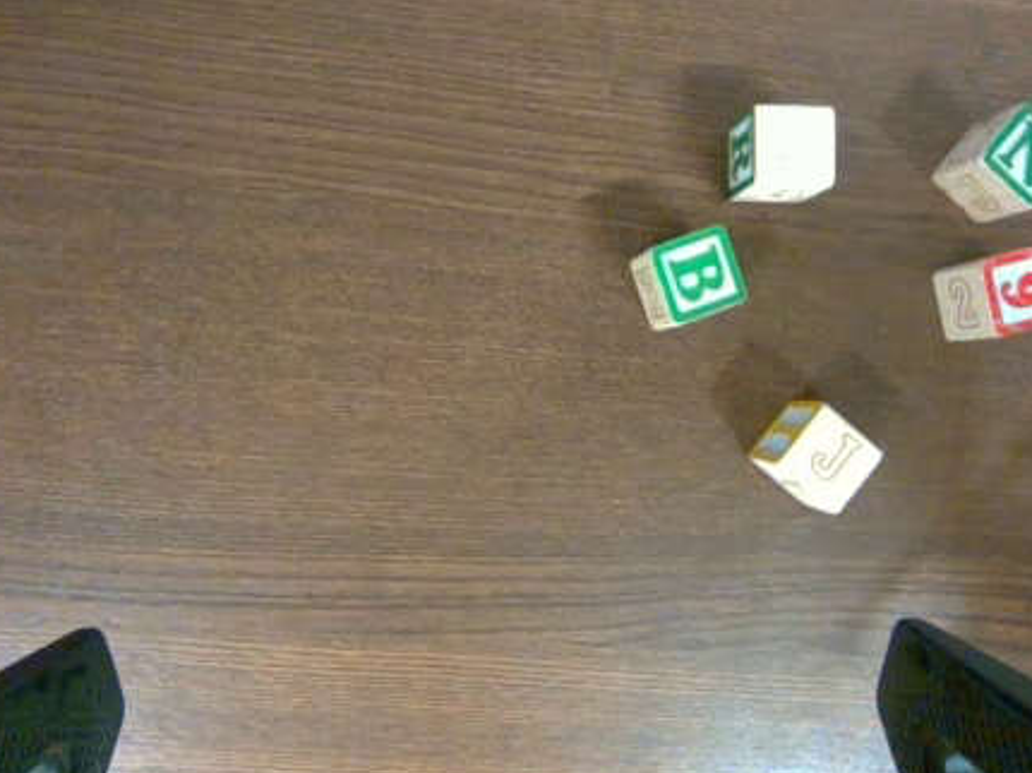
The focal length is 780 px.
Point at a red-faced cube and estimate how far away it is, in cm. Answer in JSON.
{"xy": [1002, 291], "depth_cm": 29.4}
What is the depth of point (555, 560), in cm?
31.5
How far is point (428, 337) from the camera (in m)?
0.310
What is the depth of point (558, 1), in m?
0.312
